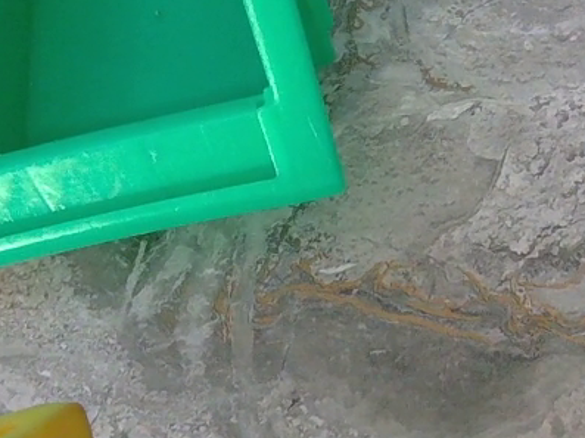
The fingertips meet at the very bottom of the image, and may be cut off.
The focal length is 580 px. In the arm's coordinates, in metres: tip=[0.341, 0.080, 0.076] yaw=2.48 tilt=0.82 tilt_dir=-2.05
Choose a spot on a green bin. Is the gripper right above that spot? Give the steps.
Green bin: at (114, 21)
Spot straight below the gripper: (421, 427)
Error right in the image ≈ -0.103 m
Error up in the image ≈ 0.139 m
Image right, in the arm's axes = (cos(yaw), sin(yaw)) = (cos(2.48), sin(2.48)) = (-0.789, 0.614)
Image up, in the arm's axes = (-sin(yaw), cos(yaw)) = (-0.614, -0.789)
Move = error right × image right + error up × image up = -0.103 × (-0.789, 0.614) + 0.139 × (-0.614, -0.789) = (-0.004, -0.173) m
New position = tip + move = (0.341, 0.080) + (-0.004, -0.173) = (0.337, -0.093) m
Distance to move = √((-0.004)² + (-0.173)²) = 0.173 m
Lined up (within 0.02 m)? 0.173 ≥ 0.02, so no
